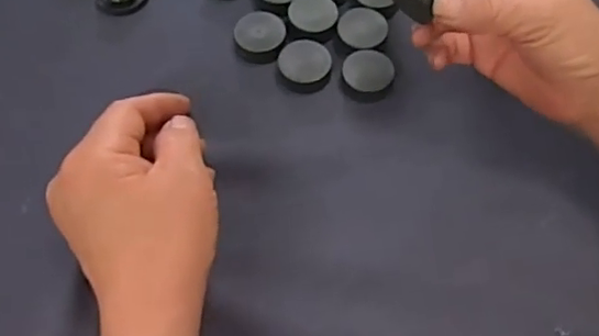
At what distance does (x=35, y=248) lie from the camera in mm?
344

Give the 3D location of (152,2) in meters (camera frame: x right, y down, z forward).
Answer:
(-0.099, -0.115, 0.439)

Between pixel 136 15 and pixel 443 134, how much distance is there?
22.1 cm

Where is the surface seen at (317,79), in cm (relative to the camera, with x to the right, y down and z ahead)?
(1.2, -5.7, 39.2)

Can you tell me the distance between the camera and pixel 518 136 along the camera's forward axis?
1.194 ft

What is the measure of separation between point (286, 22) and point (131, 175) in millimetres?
168

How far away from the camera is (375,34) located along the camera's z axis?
1.319ft

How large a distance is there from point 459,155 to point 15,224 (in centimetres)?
24.1

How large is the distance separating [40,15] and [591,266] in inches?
14.67

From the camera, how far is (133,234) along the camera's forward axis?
27.9cm

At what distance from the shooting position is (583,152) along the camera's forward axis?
35.2 centimetres

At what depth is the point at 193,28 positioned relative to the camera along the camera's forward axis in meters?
0.424

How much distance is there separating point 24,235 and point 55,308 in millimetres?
42

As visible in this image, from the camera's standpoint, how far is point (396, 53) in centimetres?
39.8

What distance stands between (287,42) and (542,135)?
0.553 feet

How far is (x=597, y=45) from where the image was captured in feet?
0.970

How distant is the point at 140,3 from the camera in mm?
439

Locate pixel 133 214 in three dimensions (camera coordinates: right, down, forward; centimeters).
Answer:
(-6.8, 1.8, 28.2)
